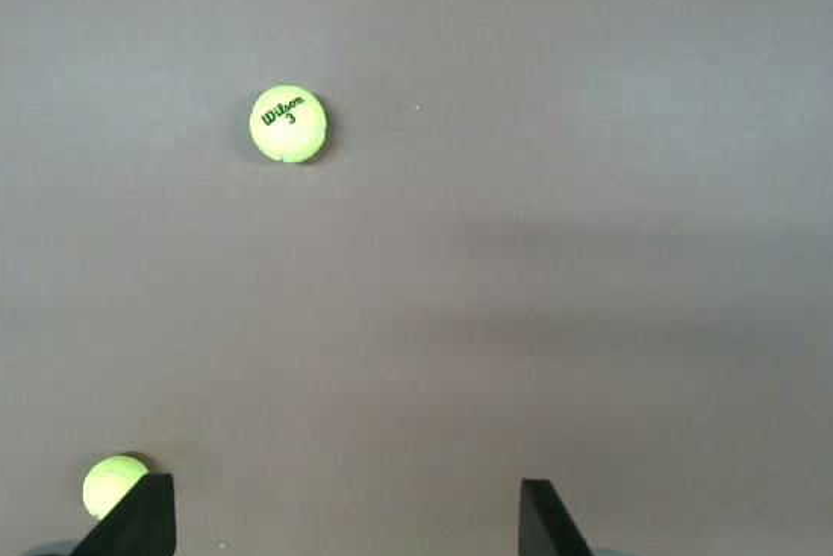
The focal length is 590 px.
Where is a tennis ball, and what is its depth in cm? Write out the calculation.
Pixel: (287, 120)
Edge pixels: (288, 85), (288, 162)
Span in the image = 162 − 85 = 77 px
Physical span ≈ 6.7 cm
Distance from the camera = focal length × physical span ÷ span in the image = 590 × 6.7 ÷ 77 = 51.3 cm
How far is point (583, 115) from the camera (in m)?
0.58
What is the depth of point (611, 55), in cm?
56.5
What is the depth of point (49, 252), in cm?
59.3
